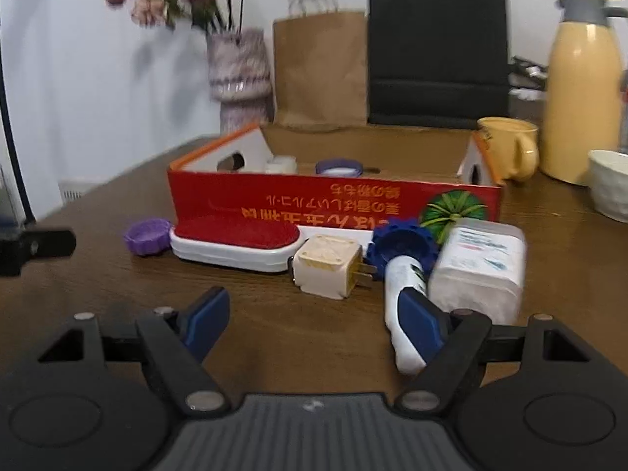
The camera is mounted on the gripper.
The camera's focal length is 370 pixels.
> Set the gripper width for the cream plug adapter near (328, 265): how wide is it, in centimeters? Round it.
6 cm wide.
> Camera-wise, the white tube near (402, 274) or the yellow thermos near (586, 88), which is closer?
That would be the white tube.
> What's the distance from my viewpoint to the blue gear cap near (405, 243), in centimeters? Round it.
I'd say 27 cm.
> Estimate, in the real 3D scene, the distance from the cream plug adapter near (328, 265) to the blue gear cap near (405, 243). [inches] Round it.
I get 2 in.
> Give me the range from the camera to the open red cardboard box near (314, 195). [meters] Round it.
0.32 m, roughly.
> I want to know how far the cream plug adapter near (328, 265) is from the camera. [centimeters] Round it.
It's 26 cm away.
